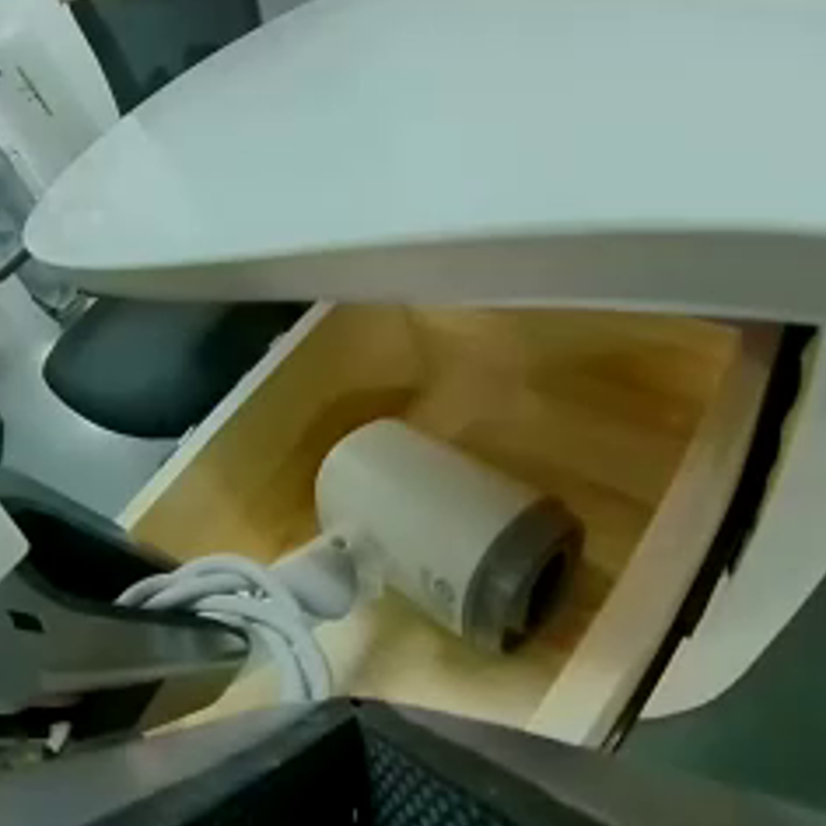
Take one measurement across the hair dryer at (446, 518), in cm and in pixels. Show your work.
Actual size: about 6.3 cm
Edges: (406, 599), (476, 459)
Size in pixels = sqrt((476 - 406)^2 + (599 - 459)^2) = 157 px
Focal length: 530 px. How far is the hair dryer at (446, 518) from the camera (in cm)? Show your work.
Depth = focal length * actual size / size in pixels = 530 * 6.3 / 157 = 21.3 cm
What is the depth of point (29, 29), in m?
1.52
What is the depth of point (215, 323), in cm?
67.8
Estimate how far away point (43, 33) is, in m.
1.48
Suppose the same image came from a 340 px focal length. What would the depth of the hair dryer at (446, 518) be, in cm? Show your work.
Depth = focal length * actual size / size in pixels = 340 * 6.3 / 157 = 13.6 cm
